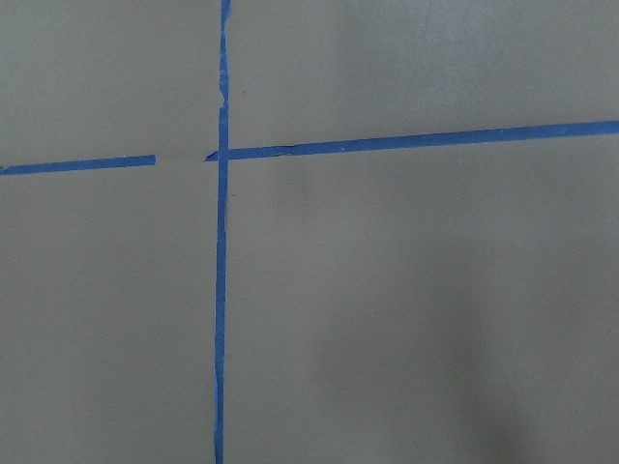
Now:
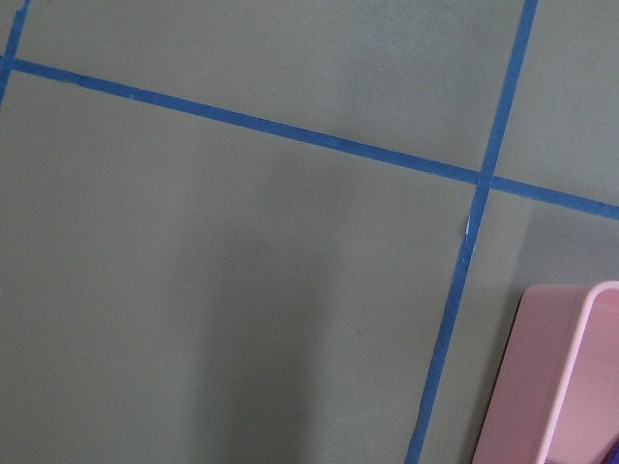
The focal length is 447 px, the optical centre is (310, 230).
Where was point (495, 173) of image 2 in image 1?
out of view
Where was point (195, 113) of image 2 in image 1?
[408, 146]
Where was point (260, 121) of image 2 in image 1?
[476, 133]
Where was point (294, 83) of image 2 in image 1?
[499, 87]
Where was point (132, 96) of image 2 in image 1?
[342, 149]
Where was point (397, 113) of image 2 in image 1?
out of view
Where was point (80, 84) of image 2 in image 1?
[293, 153]
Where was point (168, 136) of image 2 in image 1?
[388, 175]
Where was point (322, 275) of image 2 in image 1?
[593, 266]
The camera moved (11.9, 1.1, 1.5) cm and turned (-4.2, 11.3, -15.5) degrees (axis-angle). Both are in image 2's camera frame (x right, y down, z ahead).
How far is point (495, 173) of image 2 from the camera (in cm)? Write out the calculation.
In image 1: out of view, so can't triangulate
Depth ~ 34.1 cm
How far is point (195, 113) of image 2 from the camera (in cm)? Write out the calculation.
In image 1: (408, 146)
Lens distortion: small
With the camera's turn undone = (408, 146) rotated by (4.2, -11.3, 15.5) degrees = (343, 132)
Parallax in x = 343 - 195 = 148 px
Pixels from centre = 343 - 310 = 33 px
Depth = (focal length * move right - pixels from centre * move ahead) / parallax = (447 * 11.9 - 33 * 1.5) / 148 = (5319.3 - 49.5) / 148 = 5269.8 / 148 = 35.6 cm
